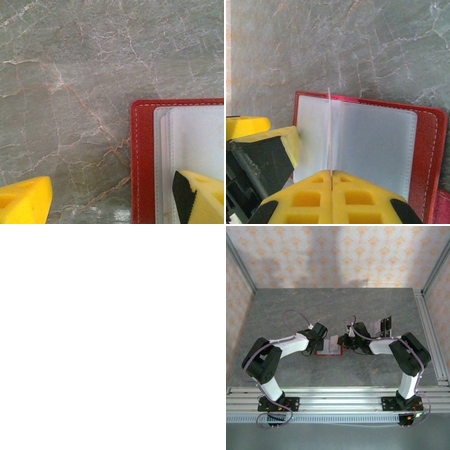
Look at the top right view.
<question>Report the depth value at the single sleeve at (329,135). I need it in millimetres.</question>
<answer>151</answer>
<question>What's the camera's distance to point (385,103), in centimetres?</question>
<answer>11.5</answer>
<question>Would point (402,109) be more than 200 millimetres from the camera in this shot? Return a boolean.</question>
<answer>False</answer>
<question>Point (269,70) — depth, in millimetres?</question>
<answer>281</answer>
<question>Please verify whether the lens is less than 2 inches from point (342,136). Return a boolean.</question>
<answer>False</answer>
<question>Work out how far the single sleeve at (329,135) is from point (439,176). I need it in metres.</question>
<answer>0.083</answer>
